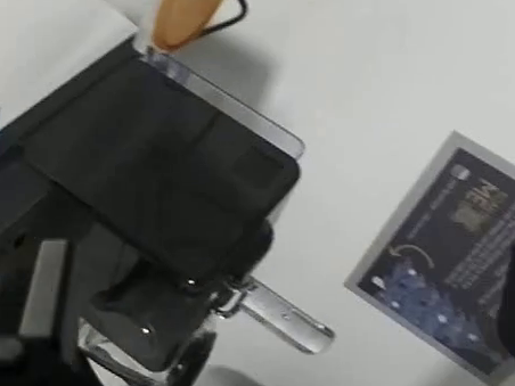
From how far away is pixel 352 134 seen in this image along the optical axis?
1052mm

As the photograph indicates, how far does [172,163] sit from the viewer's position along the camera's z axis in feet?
2.50

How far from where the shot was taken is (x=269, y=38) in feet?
3.38

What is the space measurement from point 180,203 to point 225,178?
0.175 feet

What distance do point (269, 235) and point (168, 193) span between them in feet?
0.37

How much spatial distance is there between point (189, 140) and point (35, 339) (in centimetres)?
67.5

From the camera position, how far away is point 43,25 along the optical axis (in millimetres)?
708

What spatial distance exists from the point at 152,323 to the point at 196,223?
3.70 inches

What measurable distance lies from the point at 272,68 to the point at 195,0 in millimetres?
469

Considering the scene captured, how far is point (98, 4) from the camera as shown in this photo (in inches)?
30.60

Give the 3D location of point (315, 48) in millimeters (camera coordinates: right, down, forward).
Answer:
(66, -172, 1003)

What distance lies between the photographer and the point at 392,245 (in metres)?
1.13

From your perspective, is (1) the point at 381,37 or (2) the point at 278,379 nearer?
(1) the point at 381,37

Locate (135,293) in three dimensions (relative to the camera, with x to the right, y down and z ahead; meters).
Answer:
(-0.107, 0.088, 0.722)

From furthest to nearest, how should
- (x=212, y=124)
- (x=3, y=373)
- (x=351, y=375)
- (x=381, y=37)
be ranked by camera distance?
(x=351, y=375) → (x=381, y=37) → (x=212, y=124) → (x=3, y=373)

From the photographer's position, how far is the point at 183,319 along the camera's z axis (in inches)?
28.58

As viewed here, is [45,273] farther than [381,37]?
No

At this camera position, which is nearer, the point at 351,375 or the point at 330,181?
the point at 330,181

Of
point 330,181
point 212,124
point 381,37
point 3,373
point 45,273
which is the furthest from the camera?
point 330,181

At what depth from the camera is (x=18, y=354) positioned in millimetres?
111

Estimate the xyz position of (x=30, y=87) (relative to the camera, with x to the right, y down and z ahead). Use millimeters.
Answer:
(-211, -99, 754)

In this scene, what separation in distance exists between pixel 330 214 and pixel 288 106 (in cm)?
17.0

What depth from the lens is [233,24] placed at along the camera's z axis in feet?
3.43
